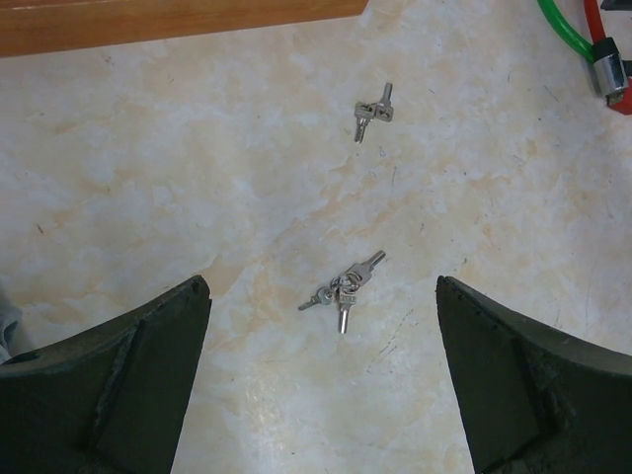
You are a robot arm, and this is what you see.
Only counting the approach direction, the silver key at 360,272 is forward of the fingertip plane by 11.3 centimetres.
For the fingers to line up with the silver key at 360,272, the hand should shift 3.3 centimetres right.
